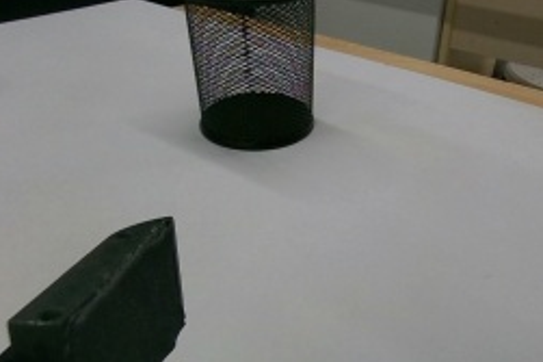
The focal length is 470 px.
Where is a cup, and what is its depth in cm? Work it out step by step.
Position in the image: (249, 53)
Opposite edges: (193, 57), (312, 57)
Apparent size = 312 - 193 = 119 px
True size ≈ 7.5 cm
Depth = focal length * true size / apparent size = 470 * 7.5 / 119 = 29.6 cm
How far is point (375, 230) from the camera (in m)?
0.25
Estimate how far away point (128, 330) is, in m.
0.07
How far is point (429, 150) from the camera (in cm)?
32.6
